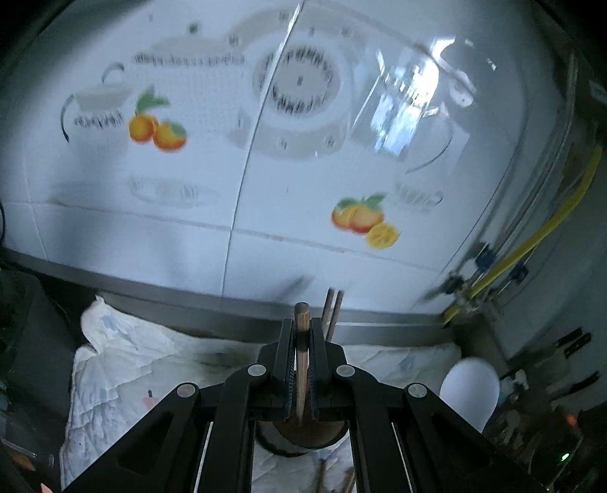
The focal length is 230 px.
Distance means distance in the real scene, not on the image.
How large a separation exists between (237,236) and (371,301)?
0.235 metres

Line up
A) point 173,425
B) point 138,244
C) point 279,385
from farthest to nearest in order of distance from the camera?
point 138,244 → point 279,385 → point 173,425

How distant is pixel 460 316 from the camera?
18.06 inches

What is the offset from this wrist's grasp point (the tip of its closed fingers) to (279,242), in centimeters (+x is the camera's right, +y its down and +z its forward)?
(-2.8, -5.8, 13.4)

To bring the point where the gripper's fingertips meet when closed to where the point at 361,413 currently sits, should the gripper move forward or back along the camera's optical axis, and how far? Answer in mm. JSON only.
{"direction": "back", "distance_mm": 73}

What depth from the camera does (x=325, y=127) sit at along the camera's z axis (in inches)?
7.28

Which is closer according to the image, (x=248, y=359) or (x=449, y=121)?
(x=449, y=121)

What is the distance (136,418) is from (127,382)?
59mm

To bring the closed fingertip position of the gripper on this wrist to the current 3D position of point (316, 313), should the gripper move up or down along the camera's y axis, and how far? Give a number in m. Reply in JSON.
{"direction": "down", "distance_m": 0.040}

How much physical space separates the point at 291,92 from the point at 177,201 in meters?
0.152

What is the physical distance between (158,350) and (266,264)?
22.8cm

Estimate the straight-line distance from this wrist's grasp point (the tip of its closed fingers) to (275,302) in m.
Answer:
0.206

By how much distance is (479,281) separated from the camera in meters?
0.376

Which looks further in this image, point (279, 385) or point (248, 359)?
point (248, 359)

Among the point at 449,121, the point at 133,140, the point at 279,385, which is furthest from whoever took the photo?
the point at 449,121

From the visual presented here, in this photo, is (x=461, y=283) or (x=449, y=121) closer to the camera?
(x=449, y=121)

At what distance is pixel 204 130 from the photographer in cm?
16.8

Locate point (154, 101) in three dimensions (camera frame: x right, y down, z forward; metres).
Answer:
(-0.131, -0.142, 0.136)

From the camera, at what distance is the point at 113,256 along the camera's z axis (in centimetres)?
23.3

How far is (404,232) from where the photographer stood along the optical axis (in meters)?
0.280

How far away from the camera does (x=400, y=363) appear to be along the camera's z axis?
0.419 m

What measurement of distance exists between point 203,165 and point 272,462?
14.96 inches

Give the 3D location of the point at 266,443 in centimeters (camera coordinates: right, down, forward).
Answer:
(-5.1, 24.9, 25.1)

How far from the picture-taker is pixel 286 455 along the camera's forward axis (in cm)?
24.9

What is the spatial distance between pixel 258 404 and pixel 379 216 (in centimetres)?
24.0

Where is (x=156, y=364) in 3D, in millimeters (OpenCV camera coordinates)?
(-231, 157, 287)

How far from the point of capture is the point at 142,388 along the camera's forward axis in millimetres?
249
